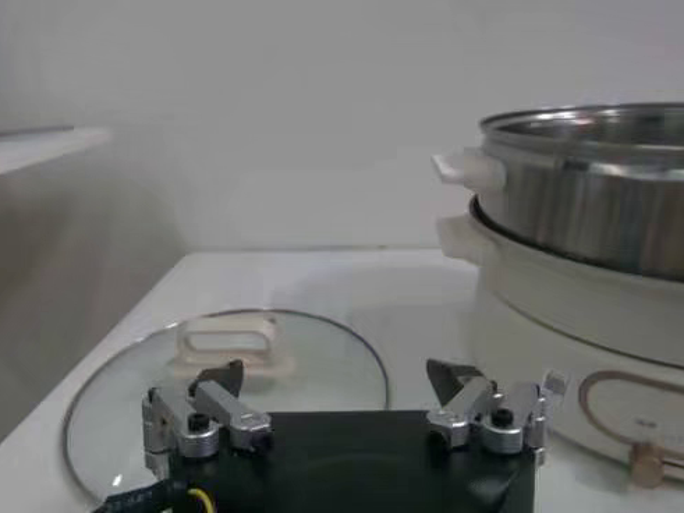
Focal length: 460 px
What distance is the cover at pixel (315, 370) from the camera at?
43.8cm
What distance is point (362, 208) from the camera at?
71.5cm
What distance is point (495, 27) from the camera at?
62.0cm
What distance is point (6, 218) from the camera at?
73.3cm
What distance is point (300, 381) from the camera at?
42.4cm
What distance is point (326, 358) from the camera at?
45.3cm
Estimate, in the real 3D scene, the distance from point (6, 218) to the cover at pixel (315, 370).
64.2cm
